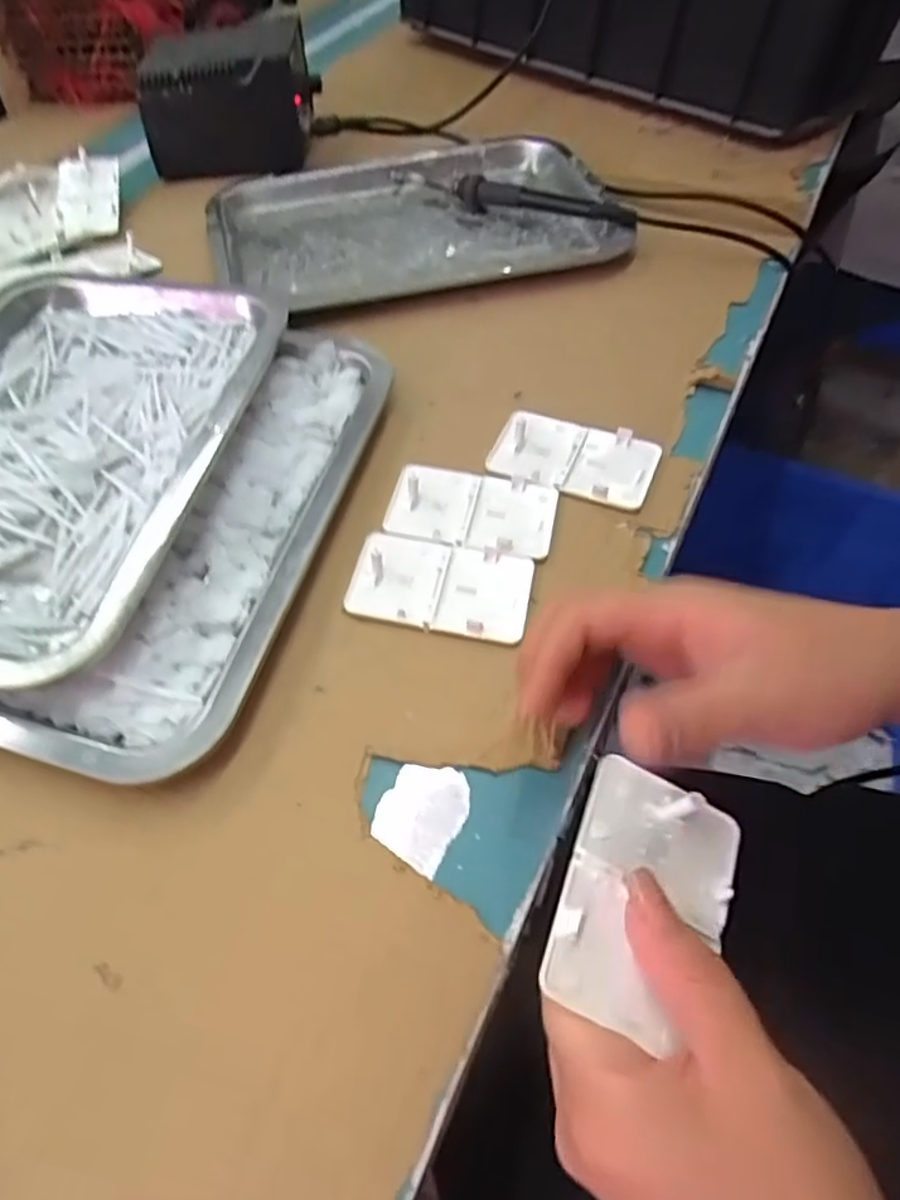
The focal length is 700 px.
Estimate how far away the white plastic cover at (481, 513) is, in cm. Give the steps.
Endpoints: (391, 496), (554, 526)
Real size ≈ 8.8 cm
Apparent size = sqrt((554 - 391)^2 + (526 - 496)^2) = 166 px
Distance = focal length * real size / apparent size = 700 * 8.8 / 166 = 37.1 cm
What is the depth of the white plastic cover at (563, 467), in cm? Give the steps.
Endpoints: (500, 434), (653, 478)
Real size ≈ 8.9 cm
Apparent size = sqrt((653 - 500)^2 + (478 - 434)^2) = 159 px
Distance = focal length * real size / apparent size = 700 * 8.9 / 159 = 39.2 cm
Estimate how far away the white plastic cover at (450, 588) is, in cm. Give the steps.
Endpoints: (353, 572), (528, 605)
Real size ≈ 8.8 cm
Apparent size = sqrt((528 - 353)^2 + (605 - 572)^2) = 178 px
Distance = focal length * real size / apparent size = 700 * 8.8 / 178 = 34.6 cm
